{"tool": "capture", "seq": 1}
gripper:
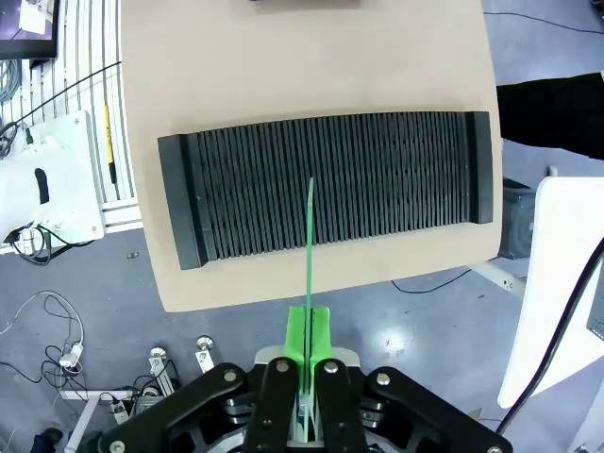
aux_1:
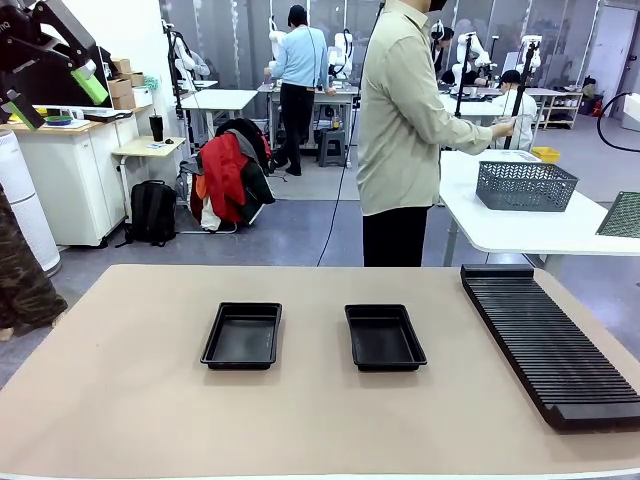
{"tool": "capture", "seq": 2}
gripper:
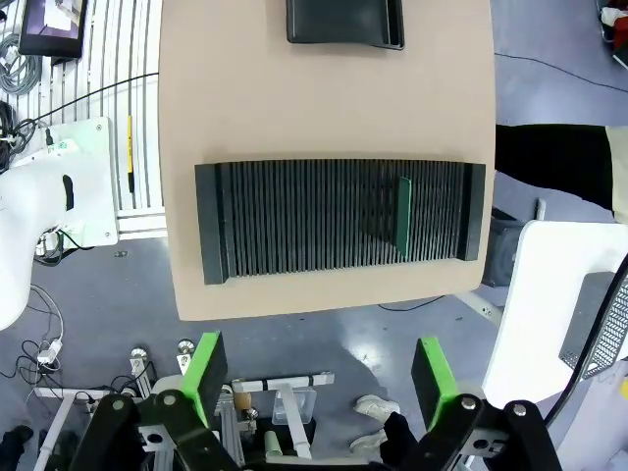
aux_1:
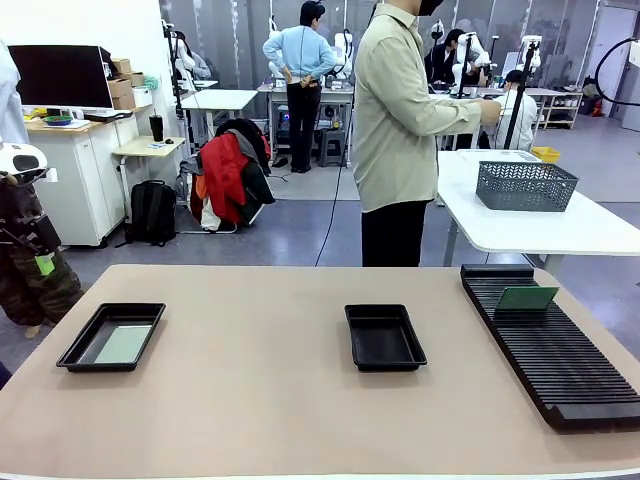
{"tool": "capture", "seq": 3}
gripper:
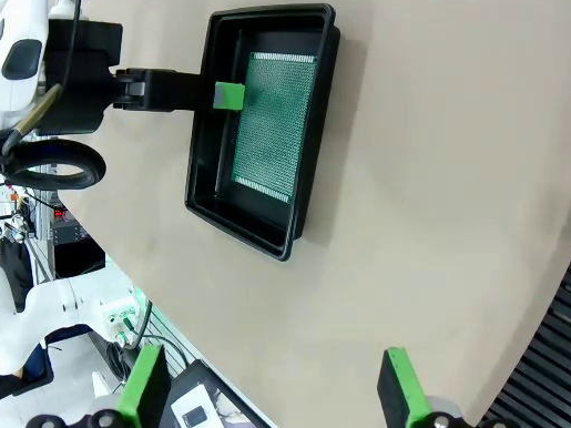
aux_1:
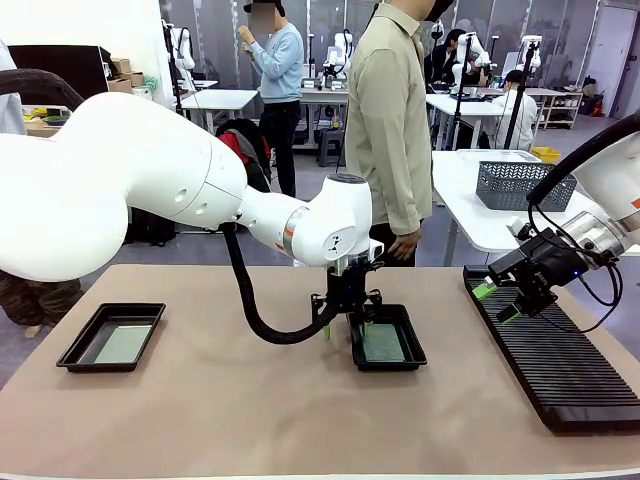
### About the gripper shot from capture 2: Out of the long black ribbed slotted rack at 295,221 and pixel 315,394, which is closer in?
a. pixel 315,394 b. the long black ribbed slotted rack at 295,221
b.

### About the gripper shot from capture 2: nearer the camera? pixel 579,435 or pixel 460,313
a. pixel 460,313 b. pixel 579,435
a.

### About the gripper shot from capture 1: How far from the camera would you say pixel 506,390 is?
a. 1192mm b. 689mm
b.

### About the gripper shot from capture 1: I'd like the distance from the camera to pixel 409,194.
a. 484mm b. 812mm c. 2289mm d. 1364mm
a.

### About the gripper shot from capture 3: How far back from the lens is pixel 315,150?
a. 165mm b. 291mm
b.

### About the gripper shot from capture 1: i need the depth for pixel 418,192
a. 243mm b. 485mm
b.

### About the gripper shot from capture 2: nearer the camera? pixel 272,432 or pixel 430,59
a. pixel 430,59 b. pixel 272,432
a.

